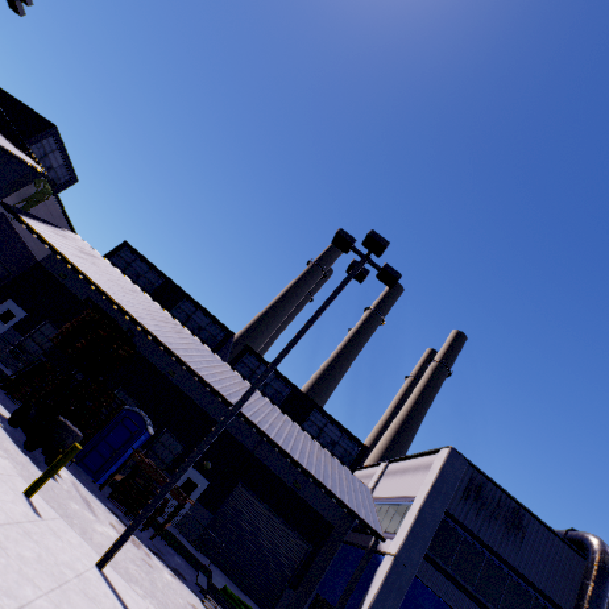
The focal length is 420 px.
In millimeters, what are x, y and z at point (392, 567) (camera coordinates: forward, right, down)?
(16988, 3419, 9953)

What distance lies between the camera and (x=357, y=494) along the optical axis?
21.8 m

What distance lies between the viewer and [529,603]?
58.1ft

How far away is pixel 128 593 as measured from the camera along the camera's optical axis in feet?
29.8

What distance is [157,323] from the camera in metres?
22.6

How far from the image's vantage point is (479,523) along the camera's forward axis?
18.4 m

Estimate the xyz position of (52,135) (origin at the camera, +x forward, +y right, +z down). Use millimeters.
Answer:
(24648, -14723, -10014)

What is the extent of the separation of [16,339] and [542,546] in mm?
28308

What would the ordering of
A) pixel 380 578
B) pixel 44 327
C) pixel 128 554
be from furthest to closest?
pixel 44 327, pixel 380 578, pixel 128 554

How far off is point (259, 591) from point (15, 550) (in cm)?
1931

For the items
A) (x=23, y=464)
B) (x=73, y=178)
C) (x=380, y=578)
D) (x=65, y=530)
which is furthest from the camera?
(x=73, y=178)

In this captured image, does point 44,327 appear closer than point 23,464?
No

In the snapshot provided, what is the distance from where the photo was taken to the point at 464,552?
1797 centimetres

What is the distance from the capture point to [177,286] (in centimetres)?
3103

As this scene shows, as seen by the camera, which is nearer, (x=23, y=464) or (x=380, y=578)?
(x=23, y=464)

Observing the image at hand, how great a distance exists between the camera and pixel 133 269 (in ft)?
102

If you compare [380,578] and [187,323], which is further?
[187,323]

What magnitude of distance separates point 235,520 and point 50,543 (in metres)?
17.2

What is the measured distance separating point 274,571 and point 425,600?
895 cm

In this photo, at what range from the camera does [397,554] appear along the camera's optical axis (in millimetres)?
17193

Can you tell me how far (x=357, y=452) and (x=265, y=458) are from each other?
7137mm

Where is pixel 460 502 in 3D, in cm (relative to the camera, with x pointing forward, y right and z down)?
(1859, 674, 839)

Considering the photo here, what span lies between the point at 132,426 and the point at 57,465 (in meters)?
9.98
